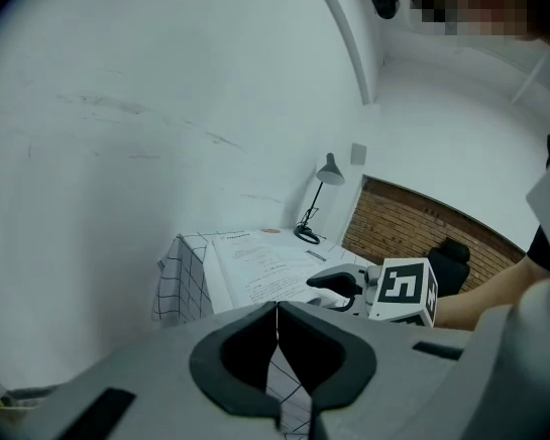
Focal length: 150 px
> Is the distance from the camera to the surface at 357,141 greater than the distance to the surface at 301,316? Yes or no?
Yes.
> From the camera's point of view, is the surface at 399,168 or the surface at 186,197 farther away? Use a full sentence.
Between the surface at 186,197 and the surface at 399,168, the object deeper in the scene is the surface at 399,168.
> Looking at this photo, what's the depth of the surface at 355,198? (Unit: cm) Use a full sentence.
Relative to the camera, the surface at 355,198 sits at a depth of 156.4 cm.
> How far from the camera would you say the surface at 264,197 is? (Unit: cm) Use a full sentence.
Looking through the camera, the surface at 264,197 is about 66.4 cm away.
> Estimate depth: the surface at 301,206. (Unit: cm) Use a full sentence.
The camera sees the surface at 301,206 at a depth of 96.1 cm.
